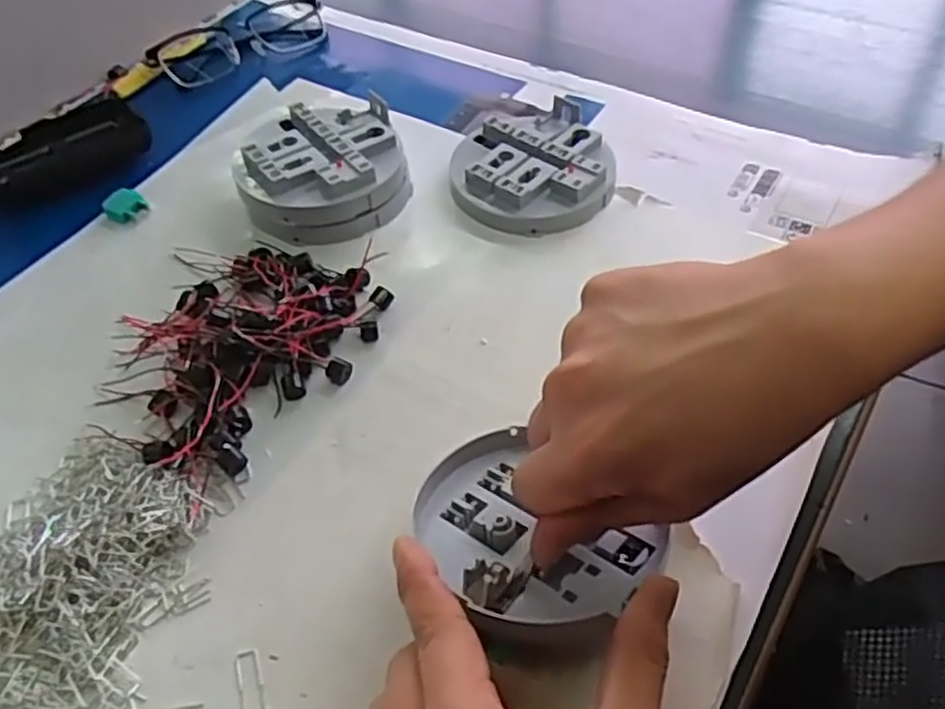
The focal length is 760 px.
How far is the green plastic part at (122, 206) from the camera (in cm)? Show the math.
Edges: (108, 219), (140, 193)
Real size: about 2.6 cm
Size in the image = sqrt((140 - 108)^2 + (219 - 193)^2) = 41 px
Distance from the camera = focal length * real size / size in the image = 760 * 2.6 / 41 = 48.2 cm
